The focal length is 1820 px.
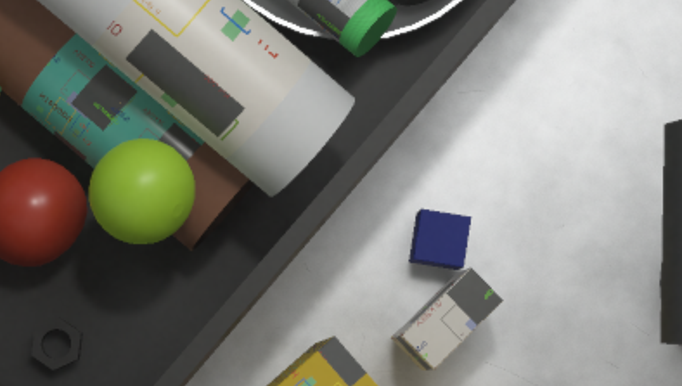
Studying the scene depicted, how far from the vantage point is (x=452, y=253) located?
131.3 cm

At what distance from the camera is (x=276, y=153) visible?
3.938 ft

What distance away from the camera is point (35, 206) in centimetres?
125.9

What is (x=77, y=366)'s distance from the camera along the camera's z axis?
4.346 ft

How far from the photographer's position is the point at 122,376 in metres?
1.326

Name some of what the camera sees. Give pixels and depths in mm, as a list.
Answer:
- box [447, 319]: 1256 mm
- bottle [149, 9]: 1179 mm
- block [440, 239]: 1313 mm

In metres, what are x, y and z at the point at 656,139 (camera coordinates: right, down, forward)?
(0.240, -0.040, 1.367)

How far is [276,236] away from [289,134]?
16.2cm

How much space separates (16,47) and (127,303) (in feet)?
0.670

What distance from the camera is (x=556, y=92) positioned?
1367 millimetres

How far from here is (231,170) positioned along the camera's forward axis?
4.128ft

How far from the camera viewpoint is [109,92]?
1257 millimetres

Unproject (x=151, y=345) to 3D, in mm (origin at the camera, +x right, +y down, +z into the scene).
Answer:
(-135, 109, 1329)
